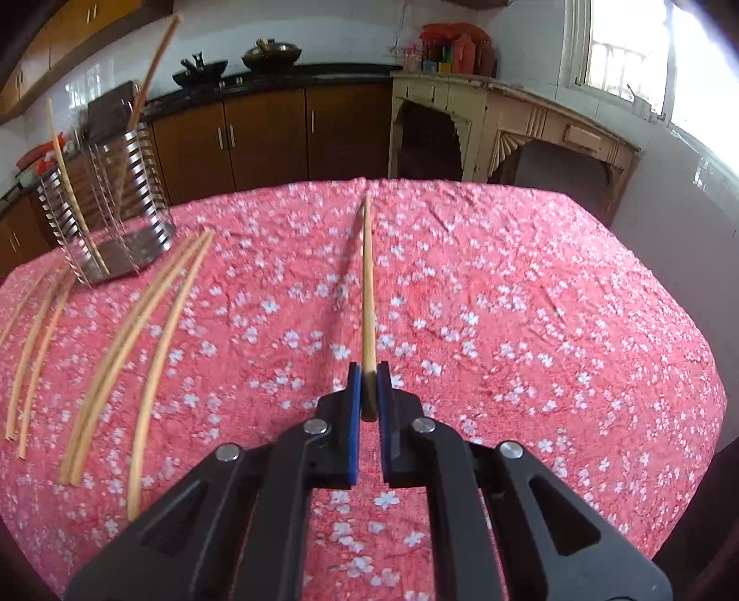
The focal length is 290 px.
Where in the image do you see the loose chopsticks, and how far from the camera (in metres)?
(139, 333), 0.160 metres

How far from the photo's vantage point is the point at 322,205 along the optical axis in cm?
29.6

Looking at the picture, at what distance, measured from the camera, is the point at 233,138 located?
1.01m

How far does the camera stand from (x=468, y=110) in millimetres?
539

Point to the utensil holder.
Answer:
(111, 204)

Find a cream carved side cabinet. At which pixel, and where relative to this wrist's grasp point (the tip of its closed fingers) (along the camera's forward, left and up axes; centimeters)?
[508,134], offset (40.4, -33.4, 43.5)

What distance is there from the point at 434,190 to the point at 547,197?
230 mm

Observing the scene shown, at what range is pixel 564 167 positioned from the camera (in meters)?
1.01

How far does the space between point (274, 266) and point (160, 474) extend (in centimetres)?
17.3

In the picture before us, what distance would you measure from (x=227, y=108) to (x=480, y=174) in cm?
106.4

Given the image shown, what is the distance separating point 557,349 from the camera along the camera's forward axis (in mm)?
171

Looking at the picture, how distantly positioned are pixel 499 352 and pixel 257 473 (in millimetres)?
156

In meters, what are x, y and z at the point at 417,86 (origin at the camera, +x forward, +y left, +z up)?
(0.751, -0.166, 0.730)

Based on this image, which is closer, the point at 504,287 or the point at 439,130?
the point at 504,287

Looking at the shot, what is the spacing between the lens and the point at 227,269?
214 millimetres

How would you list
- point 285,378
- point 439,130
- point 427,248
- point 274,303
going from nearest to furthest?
point 285,378, point 274,303, point 427,248, point 439,130

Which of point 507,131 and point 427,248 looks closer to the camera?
point 427,248

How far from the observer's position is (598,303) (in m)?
0.21

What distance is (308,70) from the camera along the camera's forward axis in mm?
1238

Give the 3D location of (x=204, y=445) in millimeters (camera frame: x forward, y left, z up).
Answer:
(116, 86, -75)
